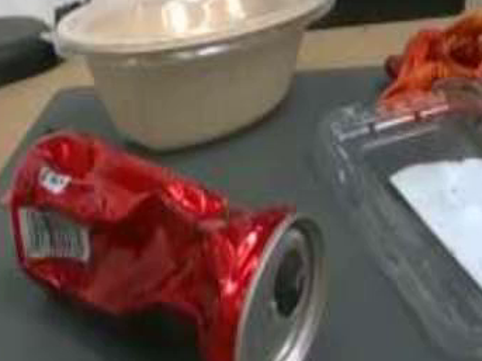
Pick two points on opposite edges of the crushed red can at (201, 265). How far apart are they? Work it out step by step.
True span ≈ 13.2 cm
Opposite edges: (22, 164), (315, 330)
Apparent span = √((315 - 22)² + (330 - 164)²) = 337 px
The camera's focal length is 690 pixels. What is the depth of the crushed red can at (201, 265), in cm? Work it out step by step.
Distance = focal length · true span / apparent span = 690 · 13.2 / 337 = 27.0 cm
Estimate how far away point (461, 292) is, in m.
0.277
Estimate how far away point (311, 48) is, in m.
0.617
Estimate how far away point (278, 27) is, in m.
0.406
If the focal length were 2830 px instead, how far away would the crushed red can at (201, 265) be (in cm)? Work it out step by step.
Distance = focal length · true span / apparent span = 2830 · 13.2 / 337 = 110.8 cm
